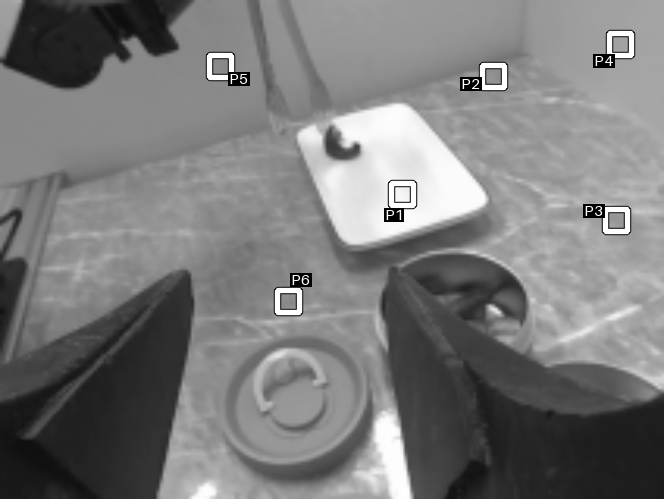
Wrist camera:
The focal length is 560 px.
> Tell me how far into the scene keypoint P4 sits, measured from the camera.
0.642 m
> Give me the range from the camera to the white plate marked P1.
0.599 m
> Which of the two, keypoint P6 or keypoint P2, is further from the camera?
keypoint P2
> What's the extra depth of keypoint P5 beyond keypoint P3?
0.216 m
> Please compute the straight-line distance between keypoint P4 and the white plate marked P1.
0.316 m
